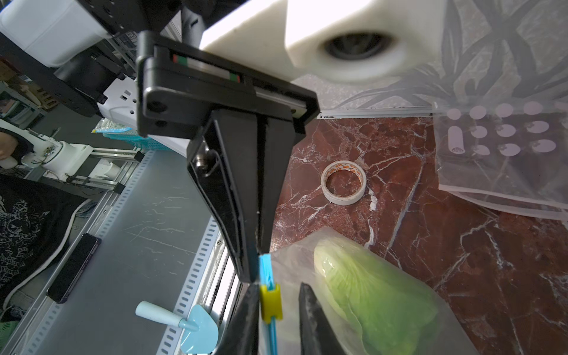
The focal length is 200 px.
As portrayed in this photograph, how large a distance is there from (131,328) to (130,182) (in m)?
0.415

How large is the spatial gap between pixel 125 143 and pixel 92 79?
2.009ft

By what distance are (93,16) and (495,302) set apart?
1.865 feet

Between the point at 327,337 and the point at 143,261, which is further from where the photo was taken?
the point at 143,261

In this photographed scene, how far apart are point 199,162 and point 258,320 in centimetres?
8.5

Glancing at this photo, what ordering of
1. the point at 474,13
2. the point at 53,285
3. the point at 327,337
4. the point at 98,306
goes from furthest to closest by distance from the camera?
the point at 53,285 → the point at 98,306 → the point at 474,13 → the point at 327,337

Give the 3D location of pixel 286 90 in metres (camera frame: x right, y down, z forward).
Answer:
(0.005, -0.049, 0.120)

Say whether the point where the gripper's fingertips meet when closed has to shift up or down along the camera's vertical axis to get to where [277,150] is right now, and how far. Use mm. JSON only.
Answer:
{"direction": "up", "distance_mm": 65}

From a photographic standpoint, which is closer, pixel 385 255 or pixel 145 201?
pixel 385 255

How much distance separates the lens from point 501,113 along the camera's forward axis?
39.1cm

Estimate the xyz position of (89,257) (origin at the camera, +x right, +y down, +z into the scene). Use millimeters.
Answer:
(-524, 205, 554)

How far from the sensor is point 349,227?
40.2 centimetres

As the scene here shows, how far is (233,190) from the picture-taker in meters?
0.098

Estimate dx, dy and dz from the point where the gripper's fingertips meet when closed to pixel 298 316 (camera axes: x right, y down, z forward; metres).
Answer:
(0.036, 0.178, 0.260)

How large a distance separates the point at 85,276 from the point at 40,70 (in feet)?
1.703

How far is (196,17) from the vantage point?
125mm

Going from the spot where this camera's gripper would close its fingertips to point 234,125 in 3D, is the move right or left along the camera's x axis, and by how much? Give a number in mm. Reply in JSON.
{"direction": "left", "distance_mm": 21}

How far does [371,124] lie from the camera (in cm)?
50.1

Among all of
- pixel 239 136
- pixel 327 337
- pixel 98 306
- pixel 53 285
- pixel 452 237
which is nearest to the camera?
pixel 327 337

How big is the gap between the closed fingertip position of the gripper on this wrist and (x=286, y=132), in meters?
0.077

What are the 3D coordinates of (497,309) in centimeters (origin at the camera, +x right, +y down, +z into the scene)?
(32.0, 17.7, 29.0)

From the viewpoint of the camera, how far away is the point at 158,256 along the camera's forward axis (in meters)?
0.500

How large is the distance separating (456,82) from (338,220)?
1.369 feet

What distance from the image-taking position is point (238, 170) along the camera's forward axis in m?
0.096

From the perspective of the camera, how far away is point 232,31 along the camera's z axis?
0.265ft

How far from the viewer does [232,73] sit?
0.329 ft
